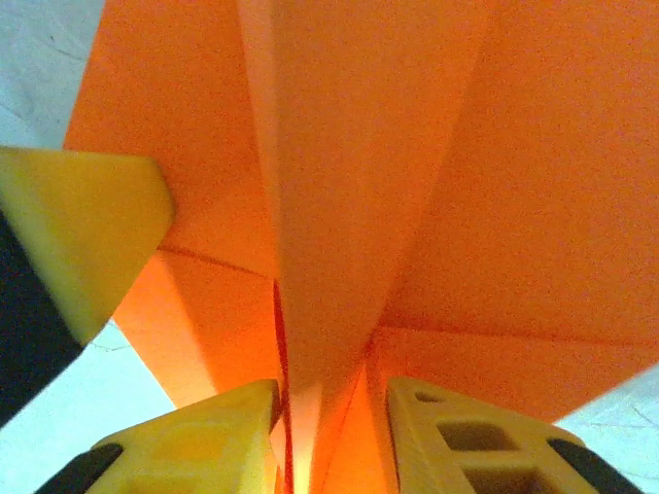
Prompt: does the surface at (x=55, y=413) sit closer to the lens than the surface at (x=519, y=411) does
Reply YES or NO.
Response: NO

Prompt: Need to know how much deeper the surface at (x=39, y=108) is than the surface at (x=494, y=149). [inches] Answer in a sentence.
Response: The surface at (x=39, y=108) is more remote from the camera than the surface at (x=494, y=149) by 1.2 inches.

Prompt: From the surface at (x=609, y=133), how far is the plane near (x=412, y=154), in inches? Answer in a sentence.
Response: Going straight from the surface at (x=609, y=133) to the plane near (x=412, y=154) covers 1.6 inches.

